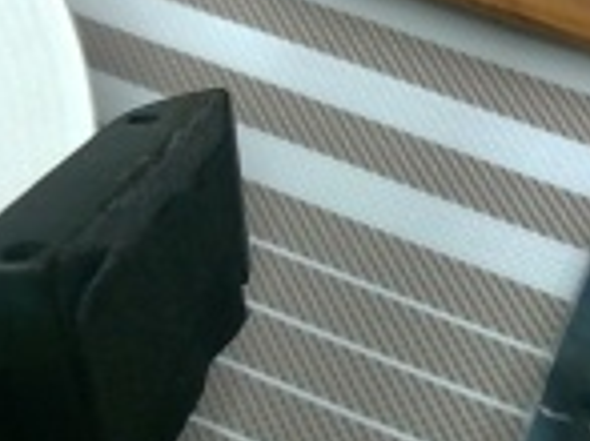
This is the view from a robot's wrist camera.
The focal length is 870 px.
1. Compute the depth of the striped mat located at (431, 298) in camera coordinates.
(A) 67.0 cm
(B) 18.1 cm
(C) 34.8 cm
(B)
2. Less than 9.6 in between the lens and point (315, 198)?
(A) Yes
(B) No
(A)
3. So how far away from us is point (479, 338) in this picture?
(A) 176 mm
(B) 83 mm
(A)
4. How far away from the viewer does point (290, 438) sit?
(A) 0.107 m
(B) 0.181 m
(B)
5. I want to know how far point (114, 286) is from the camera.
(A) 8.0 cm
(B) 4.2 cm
(A)
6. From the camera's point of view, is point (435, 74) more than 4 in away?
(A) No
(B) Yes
(B)
